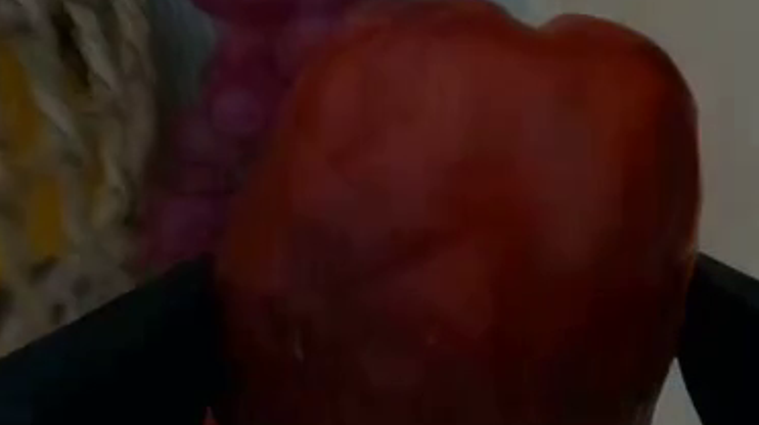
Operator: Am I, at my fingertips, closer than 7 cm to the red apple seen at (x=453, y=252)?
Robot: Yes
